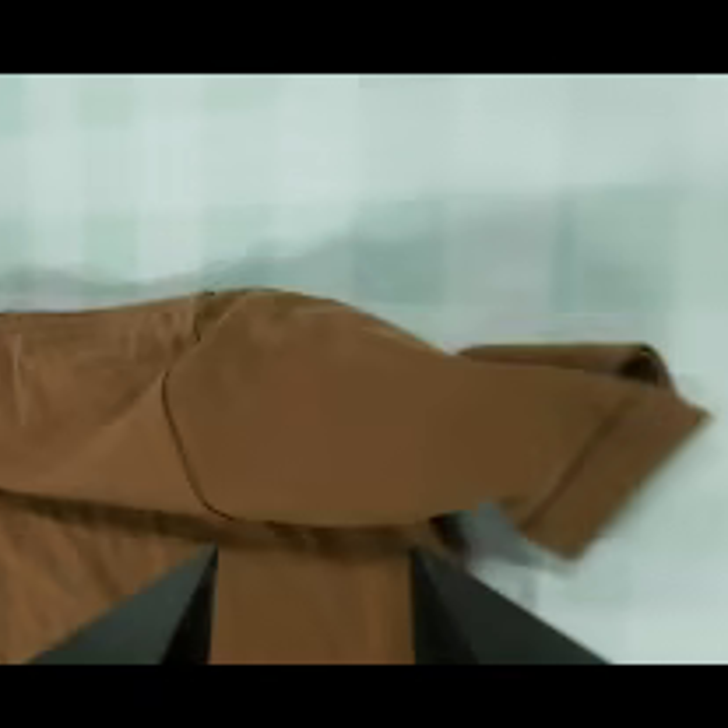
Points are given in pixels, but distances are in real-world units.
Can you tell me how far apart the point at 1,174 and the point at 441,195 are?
25.8cm

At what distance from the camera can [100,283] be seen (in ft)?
1.283

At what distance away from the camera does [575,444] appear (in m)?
0.267

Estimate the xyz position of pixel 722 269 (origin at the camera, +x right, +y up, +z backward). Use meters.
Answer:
(0.107, 0.028, -0.252)

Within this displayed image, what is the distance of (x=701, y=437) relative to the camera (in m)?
0.259

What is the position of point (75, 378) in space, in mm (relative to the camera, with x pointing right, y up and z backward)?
(-129, -6, -353)

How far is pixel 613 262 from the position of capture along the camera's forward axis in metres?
0.268

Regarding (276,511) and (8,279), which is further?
(8,279)

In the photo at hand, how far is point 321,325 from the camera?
11.66 inches

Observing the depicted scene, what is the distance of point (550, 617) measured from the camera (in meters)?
0.288

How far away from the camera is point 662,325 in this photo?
0.858ft

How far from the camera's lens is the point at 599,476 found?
0.269 meters

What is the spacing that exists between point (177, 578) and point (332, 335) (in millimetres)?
143

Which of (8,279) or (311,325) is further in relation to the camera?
(8,279)

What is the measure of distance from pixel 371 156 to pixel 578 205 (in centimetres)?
8.2

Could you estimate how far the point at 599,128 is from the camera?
26.7cm

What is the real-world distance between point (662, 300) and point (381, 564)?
139mm

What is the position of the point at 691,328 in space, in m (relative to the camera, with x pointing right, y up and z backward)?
(0.100, 0.011, -0.258)

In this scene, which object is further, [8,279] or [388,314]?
[8,279]

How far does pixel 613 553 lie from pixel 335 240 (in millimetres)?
154

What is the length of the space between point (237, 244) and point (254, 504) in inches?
4.45
